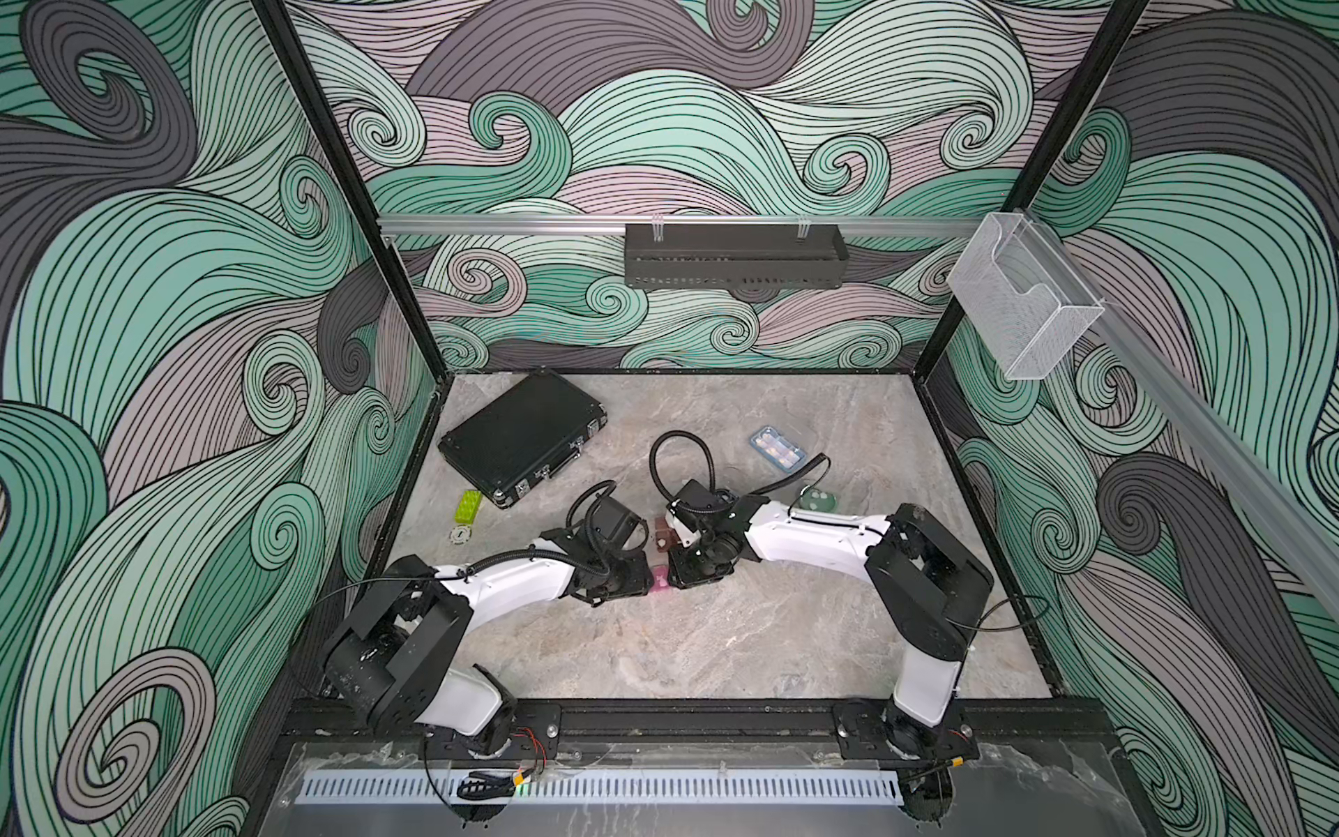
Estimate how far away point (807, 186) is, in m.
0.933
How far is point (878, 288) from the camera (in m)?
1.113
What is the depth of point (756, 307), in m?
1.151
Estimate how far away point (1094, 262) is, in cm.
79.0
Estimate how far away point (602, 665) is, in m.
0.815
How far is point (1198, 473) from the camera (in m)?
0.641
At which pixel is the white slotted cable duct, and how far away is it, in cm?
(420, 788), 70.7 cm
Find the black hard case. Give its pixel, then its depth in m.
(508, 446), 1.048 m
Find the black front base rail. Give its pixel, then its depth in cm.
(1005, 728), 76.4 cm
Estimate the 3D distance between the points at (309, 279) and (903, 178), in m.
1.037
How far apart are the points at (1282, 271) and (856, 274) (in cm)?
59.5
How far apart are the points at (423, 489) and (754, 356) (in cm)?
80.3
